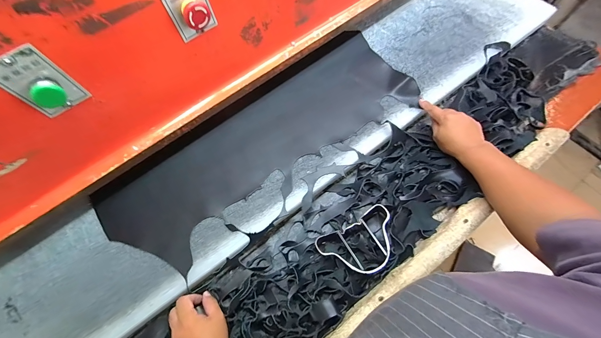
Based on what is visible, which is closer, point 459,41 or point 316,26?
point 316,26

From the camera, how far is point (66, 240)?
49.4cm

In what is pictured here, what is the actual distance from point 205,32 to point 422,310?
1.535 feet

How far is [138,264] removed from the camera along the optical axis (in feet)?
1.55

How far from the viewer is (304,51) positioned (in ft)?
1.88

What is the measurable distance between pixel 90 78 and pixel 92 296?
1.209 ft

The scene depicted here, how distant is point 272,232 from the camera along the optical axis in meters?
0.52

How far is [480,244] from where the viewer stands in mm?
1402

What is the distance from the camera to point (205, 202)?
0.51m

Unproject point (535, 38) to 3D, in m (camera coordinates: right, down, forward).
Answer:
(0.586, -0.324, 0.659)

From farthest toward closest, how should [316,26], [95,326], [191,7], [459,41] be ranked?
1. [459,41]
2. [316,26]
3. [95,326]
4. [191,7]

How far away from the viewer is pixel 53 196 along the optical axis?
45.0cm

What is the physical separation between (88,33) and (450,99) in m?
0.68

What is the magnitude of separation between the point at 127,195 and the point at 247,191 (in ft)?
0.79

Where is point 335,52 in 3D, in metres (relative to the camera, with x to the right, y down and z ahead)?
(0.086, -0.288, 0.653)

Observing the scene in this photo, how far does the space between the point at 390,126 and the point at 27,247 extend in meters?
0.76

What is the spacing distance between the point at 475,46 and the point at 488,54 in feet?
0.12

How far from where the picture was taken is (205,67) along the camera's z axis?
18.67 inches

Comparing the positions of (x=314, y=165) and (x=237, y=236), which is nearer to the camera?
(x=237, y=236)

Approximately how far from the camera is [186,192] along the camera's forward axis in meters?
0.52

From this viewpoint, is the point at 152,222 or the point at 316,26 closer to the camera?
the point at 152,222

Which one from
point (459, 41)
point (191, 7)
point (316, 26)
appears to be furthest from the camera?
point (459, 41)

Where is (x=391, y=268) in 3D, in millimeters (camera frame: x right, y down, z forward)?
(154, 168, 445)
